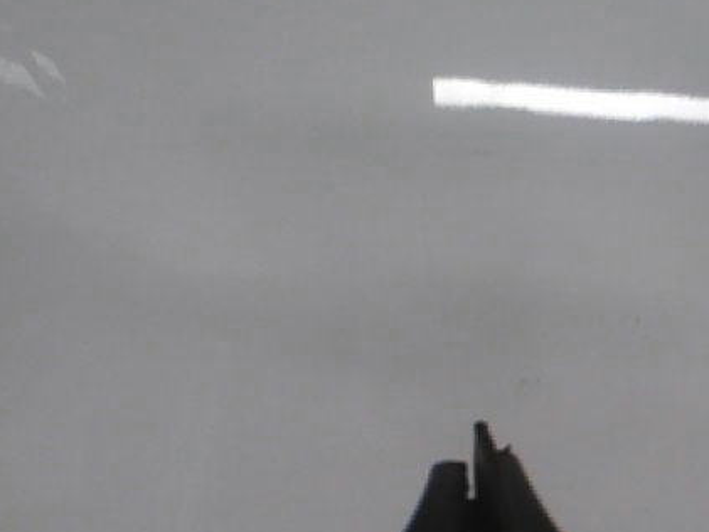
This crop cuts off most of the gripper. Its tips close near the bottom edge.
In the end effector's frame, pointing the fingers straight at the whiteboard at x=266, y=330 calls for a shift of 0.091 m left and 0.070 m down.
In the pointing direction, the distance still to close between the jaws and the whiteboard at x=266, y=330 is 0.235 m.
